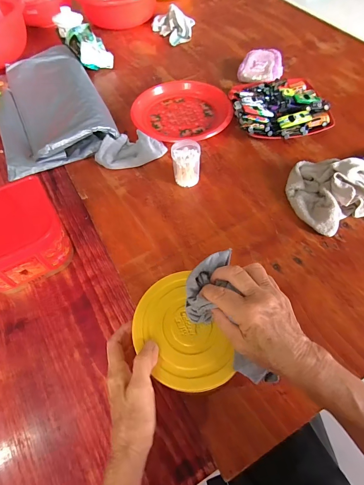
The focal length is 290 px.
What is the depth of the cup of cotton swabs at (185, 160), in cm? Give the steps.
Edges: (186, 139), (186, 187)
Physical size ≈ 9.2 cm
Size in the image = 187 − 139 = 48 px
Distance from the camera = focal length × physical size ÷ size in the image = 290 × 9.2 ÷ 48 = 55.6 cm
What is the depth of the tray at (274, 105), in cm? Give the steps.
Edges: (234, 115), (329, 103)
Physical size ≈ 21.7 cm
Size in the image = √((329 − 234)² + (115 − 103)²) = 96 px
Distance from the camera = focal length × physical size ÷ size in the image = 290 × 21.7 ÷ 96 = 65.6 cm
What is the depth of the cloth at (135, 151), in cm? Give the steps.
Edges: (94, 158), (166, 147)
Physical size ≈ 15.4 cm
Size in the image = √((166 − 94)² + (158 − 147)²) = 73 px
Distance from the camera = focal length × physical size ÷ size in the image = 290 × 15.4 ÷ 73 = 61.2 cm
